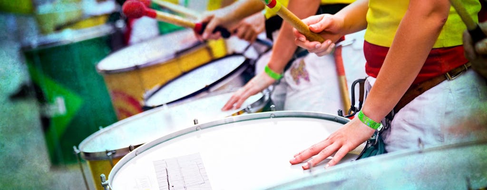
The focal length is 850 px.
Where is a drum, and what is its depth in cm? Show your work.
Position in the image: (155, 66)
Edges: (108, 86), (245, 42)
Size in pixels = sqrt((245 - 108)**2 + (86 - 42)**2) = 144 px
True size ~ 42.6 cm
Distance = focal length * true size / size in pixels = 850 * 42.6 / 144 = 251.5 cm
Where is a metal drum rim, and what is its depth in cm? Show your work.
Position in the image: (142, 114)
Edges: (78, 147), (269, 92)
Size in pixels = sqrt((269 - 78)**2 + (147 - 92)**2) = 199 px
True size ~ 50.5 cm
Distance = focal length * true size / size in pixels = 850 * 50.5 / 199 = 215.7 cm
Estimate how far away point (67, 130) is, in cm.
257.4
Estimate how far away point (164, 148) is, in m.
1.94
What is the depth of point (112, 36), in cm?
253.2
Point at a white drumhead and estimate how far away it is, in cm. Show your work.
Position in the image: (160, 122)
Edges: (79, 147), (261, 93)
Size in pixels = sqrt((261 - 79)**2 + (147 - 93)**2) = 190 px
True size ~ 50.6 cm
Distance = focal length * true size / size in pixels = 850 * 50.6 / 190 = 226.4 cm
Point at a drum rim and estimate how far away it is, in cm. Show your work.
Position in the image: (217, 124)
Edges: (110, 171), (347, 118)
Size in pixels = sqrt((347 - 110)**2 + (171 - 118)**2) = 243 px
True size ~ 56.1 cm
Distance = focal length * true size / size in pixels = 850 * 56.1 / 243 = 196.2 cm
